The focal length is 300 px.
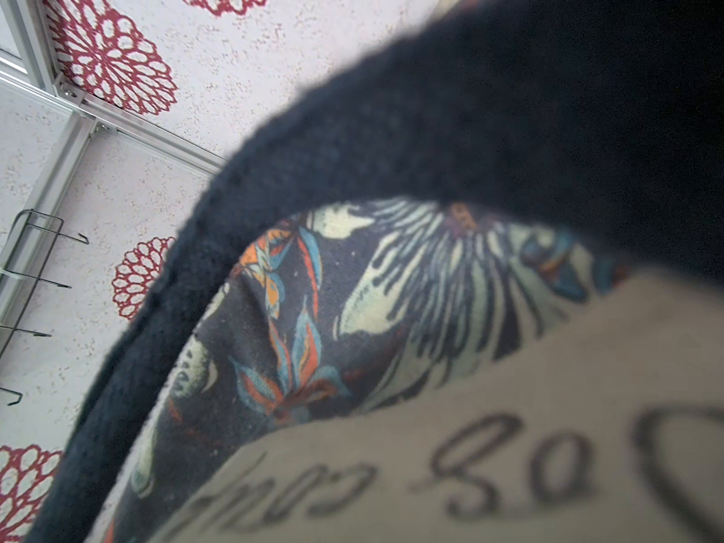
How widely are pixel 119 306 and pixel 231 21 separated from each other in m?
0.440

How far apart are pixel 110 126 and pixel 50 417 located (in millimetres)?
445

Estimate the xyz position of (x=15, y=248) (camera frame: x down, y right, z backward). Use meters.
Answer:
(-0.031, -0.495, -0.391)

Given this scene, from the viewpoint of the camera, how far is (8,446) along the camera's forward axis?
381 millimetres

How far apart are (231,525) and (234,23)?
1.525 ft

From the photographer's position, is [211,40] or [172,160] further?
[172,160]

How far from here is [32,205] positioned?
41.2 centimetres

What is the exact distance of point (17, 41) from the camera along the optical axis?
356mm

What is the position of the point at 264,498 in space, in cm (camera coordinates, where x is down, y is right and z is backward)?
(4.2, -2.0, -6.0)

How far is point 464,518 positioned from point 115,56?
610mm

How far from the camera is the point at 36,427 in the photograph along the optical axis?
0.400m

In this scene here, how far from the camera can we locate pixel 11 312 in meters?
0.383

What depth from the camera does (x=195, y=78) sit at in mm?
432

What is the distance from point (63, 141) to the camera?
44.4cm

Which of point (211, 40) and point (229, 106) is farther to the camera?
point (229, 106)

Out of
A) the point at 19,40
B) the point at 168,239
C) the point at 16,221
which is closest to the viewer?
the point at 19,40

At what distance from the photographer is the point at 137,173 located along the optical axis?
0.520 meters
